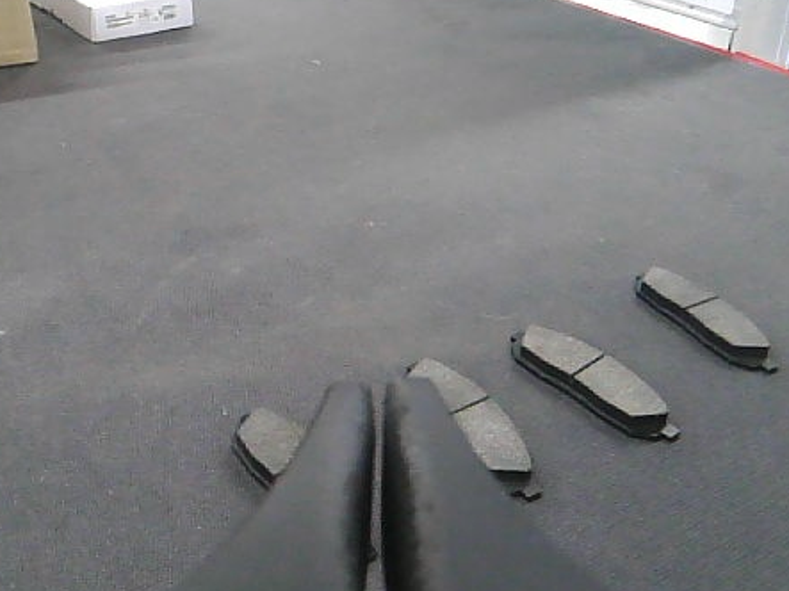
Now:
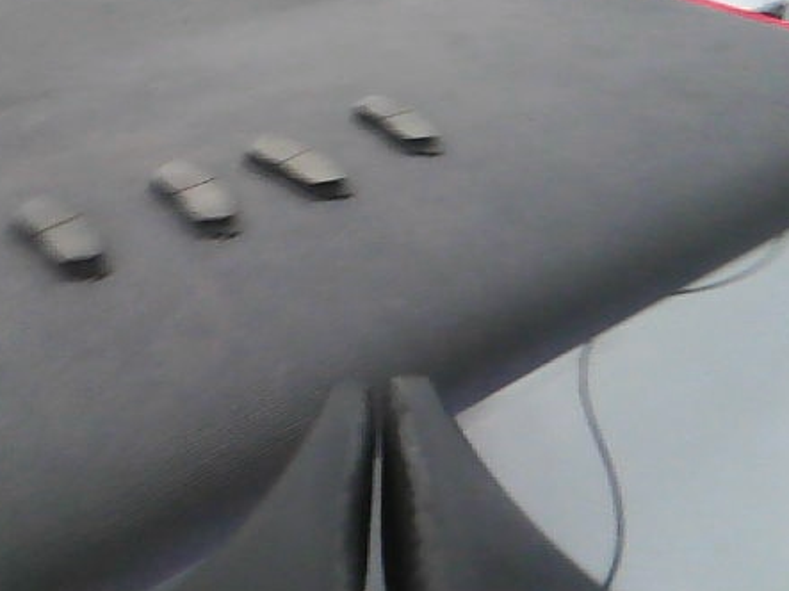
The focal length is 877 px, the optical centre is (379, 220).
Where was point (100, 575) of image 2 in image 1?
out of view
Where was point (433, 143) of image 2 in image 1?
[766, 354]
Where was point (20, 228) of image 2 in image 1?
[244, 454]
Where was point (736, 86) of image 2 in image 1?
out of view
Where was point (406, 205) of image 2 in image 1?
[765, 462]
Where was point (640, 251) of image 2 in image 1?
out of view
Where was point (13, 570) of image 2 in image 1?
out of view
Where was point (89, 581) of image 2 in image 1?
out of view
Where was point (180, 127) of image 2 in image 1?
[414, 295]
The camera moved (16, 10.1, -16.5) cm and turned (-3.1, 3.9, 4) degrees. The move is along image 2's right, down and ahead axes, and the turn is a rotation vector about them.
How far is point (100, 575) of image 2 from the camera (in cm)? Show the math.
Same point in image 1: out of view, so can't triangulate
Estimated depth ≈ 43.0 cm
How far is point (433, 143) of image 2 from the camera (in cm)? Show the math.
Same point in image 1: (766, 354)
Lens distortion: small
With the camera's turn undone = (766, 354) rotated by (3.1, -3.9, -4) degrees = (701, 279)
Shift in x = 701 - 433 = 268 px
Pixels from centre = 701 - 379 = 322 px
Depth = (focal length * move right - pixels from centre * move ahead) / shift = (877 * 16 - 322 * (-16.5)) / 268 = (14032 - (-5313)) / 268 = 19345 / 268 = 72.2 cm
